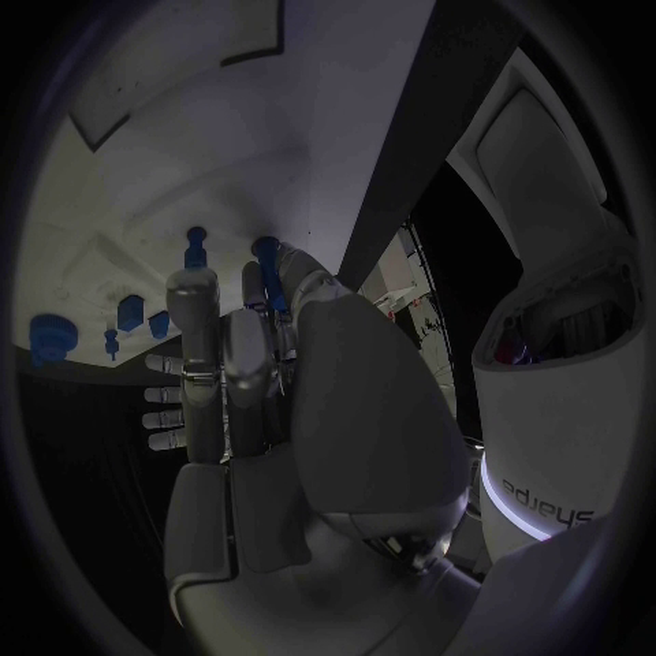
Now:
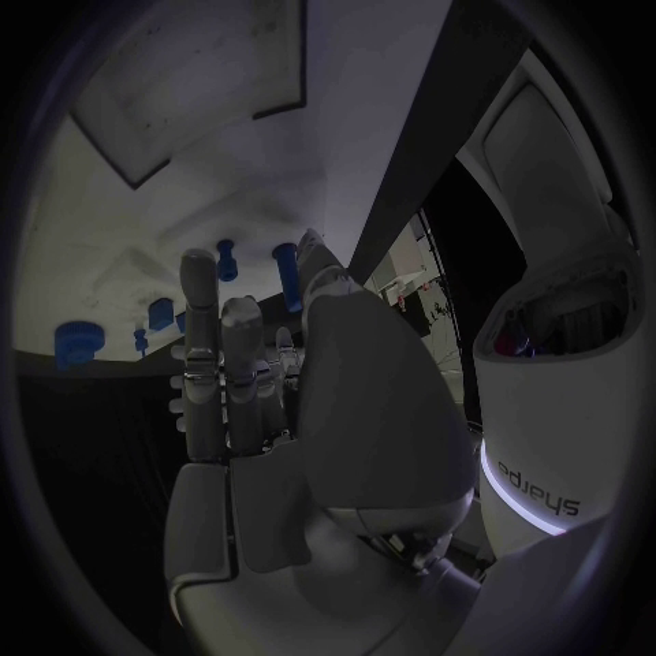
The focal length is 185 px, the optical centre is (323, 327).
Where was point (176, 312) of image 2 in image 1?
[149, 313]
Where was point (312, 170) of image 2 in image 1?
[294, 151]
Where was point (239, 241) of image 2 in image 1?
[213, 231]
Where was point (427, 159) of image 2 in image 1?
[421, 152]
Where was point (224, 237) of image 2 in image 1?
[195, 224]
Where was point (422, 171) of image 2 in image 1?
[417, 167]
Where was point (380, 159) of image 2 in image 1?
[372, 146]
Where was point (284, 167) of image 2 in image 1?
[263, 144]
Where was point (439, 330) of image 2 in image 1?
[430, 345]
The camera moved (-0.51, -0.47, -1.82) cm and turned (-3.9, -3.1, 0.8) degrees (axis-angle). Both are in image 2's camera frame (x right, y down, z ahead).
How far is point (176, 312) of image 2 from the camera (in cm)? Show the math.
Same point in image 1: (149, 313)
Lens distortion: too large to triangulate
Depth ≈ 14.7 cm
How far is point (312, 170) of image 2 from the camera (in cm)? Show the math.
Same point in image 1: (294, 151)
Lens distortion: too large to triangulate
Depth ≈ 9.0 cm
